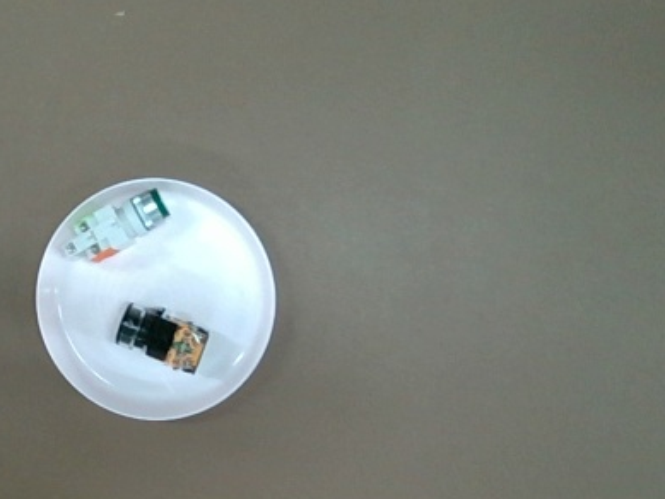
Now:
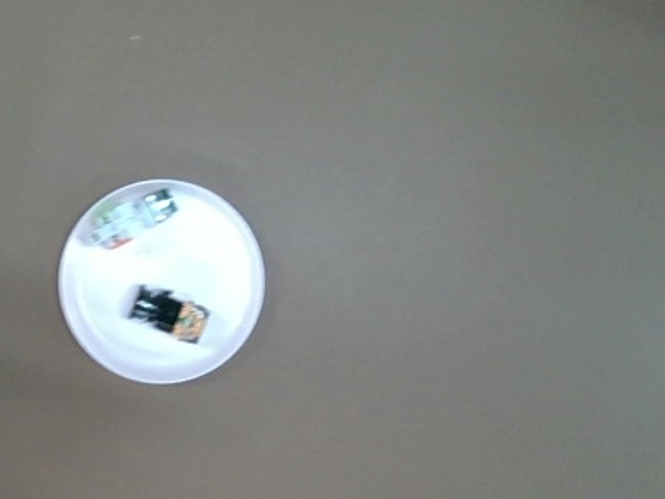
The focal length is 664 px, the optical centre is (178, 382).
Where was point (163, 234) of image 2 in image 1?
[154, 243]
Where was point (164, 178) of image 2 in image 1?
[155, 176]
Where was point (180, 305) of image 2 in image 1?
[175, 326]
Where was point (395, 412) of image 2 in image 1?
[445, 458]
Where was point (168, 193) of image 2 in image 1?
[158, 195]
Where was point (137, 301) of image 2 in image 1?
[123, 322]
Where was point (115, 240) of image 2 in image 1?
[95, 250]
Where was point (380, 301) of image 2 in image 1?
[424, 320]
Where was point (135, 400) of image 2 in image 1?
[127, 438]
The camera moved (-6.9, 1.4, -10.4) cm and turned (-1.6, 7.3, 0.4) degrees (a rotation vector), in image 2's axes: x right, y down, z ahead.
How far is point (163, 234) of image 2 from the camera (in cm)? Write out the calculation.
In image 1: (154, 243)
Lens distortion: small
Corrected for the turn = (154, 243) rotated by (1.6, -7.3, -0.4) degrees = (67, 222)
Disparity in x = 67 - 163 = -96 px
Pixels from centre = 67 - 178 = -111 px
Depth = (focal length * move right - pixels from centre * move ahead) / disparity = (664 * (-6.9) - (-111) * (-10.4)) / (-96) = (-4581.6 - 1154.4) / (-96) = -5736 / (-96) = 59.8 cm
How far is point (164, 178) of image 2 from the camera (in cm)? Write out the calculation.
In image 1: (155, 176)
Lens distortion: small
Corrected for the turn = (155, 176) rotated by (1.6, -7.3, -0.4) degrees = (67, 153)
Disparity in x = 67 - 164 = -97 px
Pixels from centre = 67 - 178 = -111 px
Depth = (focal length * move right - pixels from centre * move ahead) / disparity = (664 * (-6.9) - (-111) * (-10.4)) / (-97) = (-4581.6 - 1154.4) / (-97) = -5736 / (-97) = 59.1 cm
